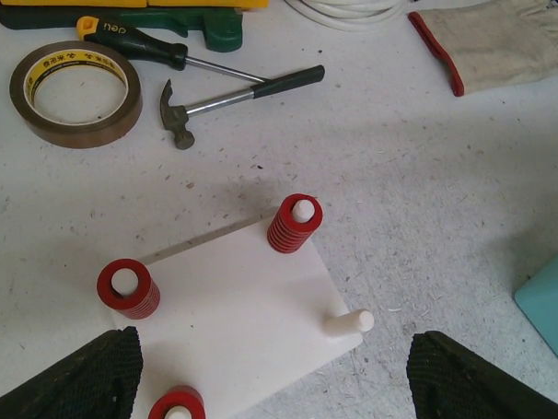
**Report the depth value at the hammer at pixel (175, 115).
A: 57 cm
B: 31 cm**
B

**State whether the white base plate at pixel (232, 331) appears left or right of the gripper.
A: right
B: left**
B

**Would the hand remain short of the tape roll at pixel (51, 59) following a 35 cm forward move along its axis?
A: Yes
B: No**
B

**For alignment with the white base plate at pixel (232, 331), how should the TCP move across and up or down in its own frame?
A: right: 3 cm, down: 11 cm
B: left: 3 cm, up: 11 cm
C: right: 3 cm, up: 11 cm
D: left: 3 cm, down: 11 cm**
D

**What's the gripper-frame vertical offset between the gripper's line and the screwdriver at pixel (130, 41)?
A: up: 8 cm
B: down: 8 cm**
A

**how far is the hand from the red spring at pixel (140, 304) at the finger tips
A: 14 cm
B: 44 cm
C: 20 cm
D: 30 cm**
A

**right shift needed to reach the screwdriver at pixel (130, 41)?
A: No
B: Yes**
A

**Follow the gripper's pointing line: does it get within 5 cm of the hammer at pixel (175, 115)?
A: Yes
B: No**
B

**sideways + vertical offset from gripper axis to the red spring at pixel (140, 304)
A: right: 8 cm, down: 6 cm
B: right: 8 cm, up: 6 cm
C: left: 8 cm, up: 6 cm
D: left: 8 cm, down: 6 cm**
D

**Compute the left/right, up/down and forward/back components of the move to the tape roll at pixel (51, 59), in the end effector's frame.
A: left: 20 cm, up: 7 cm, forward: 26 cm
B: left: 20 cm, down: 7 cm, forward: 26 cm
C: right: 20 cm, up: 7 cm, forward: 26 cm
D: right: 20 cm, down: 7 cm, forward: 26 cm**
A

